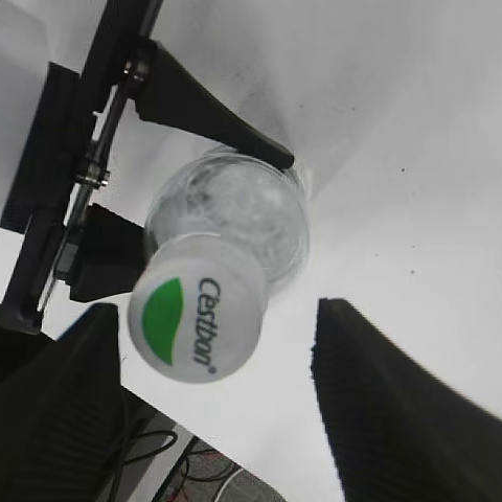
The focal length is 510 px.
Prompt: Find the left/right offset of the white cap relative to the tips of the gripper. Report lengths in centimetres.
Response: Left 0.4 centimetres.

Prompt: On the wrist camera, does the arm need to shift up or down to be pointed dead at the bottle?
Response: Up.

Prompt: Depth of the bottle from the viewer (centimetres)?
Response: 12.6 centimetres.

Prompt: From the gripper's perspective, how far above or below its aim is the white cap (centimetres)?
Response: Up 1.2 centimetres.

